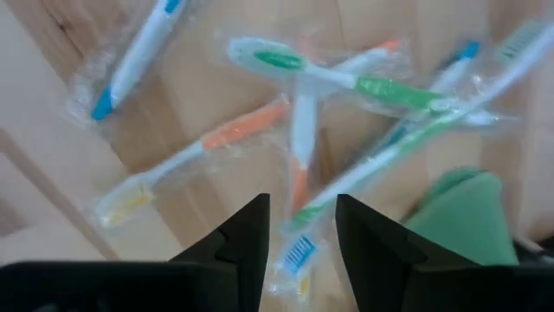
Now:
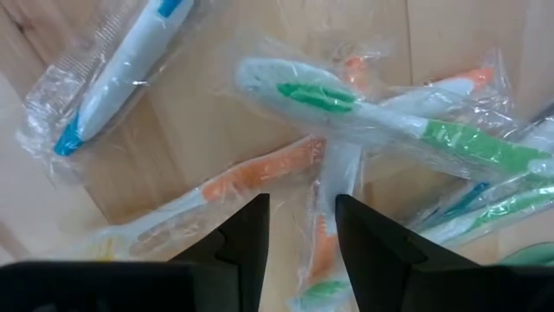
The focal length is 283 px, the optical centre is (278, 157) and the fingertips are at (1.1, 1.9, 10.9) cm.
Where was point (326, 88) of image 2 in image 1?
[285, 55]
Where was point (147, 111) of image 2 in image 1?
[157, 83]
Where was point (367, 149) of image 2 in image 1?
[319, 100]
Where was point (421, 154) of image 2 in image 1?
[356, 101]
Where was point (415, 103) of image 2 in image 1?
[348, 64]
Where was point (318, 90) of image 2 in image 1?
[280, 56]
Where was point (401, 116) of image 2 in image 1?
[338, 73]
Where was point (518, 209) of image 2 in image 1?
[427, 136]
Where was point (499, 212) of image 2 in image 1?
[414, 140]
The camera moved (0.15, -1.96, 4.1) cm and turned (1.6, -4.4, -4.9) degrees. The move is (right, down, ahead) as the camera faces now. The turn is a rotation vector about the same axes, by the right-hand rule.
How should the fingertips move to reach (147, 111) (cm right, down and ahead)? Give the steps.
Match in image 1: (157, 83)
Lens distortion: small
Without the rotation = (157, 83) rotated by (-1.6, 4.4, 4.9) degrees = (189, 85)
Shift in x = 189 - 147 = 42 px
Pixels from centre = 189 - 278 = -89 px
Depth = (focal length * move right - pixels from centre * move ahead) / shift = (283 * 0.15 - (-89) * 4.1) / 42 = (42.45 - (-364.9)) / 42 = 407.35 / 42 = 9.7 cm
Right of the camera = (x - centre x) * depth / focal length = (147 - 278) * 9.7 / 283 = -4.5 cm
Down from the camera = (y - centre y) * depth / focal length = (111 - 157) * 9.7 / 283 = -1.6 cm
Offset = (right, down, depth) - fingertips = (-4.5, -1.6, 9.7) - (1.1, 1.9, 10.9) = (-5.6, -3.5, -1.2) cm
Is that point where the fingertips would close? no
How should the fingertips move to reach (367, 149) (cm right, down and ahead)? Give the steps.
Match in image 1: (319, 100)
Lens distortion: small
Without the rotation = (319, 100) rotated by (-1.6, 4.4, 4.9) degrees = (346, 112)
Shift in y = 112 - 149 = -37 px
Pixels from centre = 112 - 157 = -45 px
Depth = (focal length * move down - pixels from centre * move ahead) / shift = (283 * (-1.96) - (-45) * 4.1) / (-37) = (-554.68 - (-184.5)) / (-37) = -370.18 / (-37) = 10.0 cm
Right of the camera = (x - centre x) * depth / focal length = (367 - 278) * 10.0 / 283 = 3.1 cm
Down from the camera = (y - centre y) * depth / focal length = (149 - 157) * 10.0 / 283 = -0.3 cm
Offset = (right, down, depth) - fingertips = (3.1, -0.3, 10.0) - (1.1, 1.9, 10.9) = (2.0, -2.2, -0.9) cm
Is that point where the fingertips would close? no
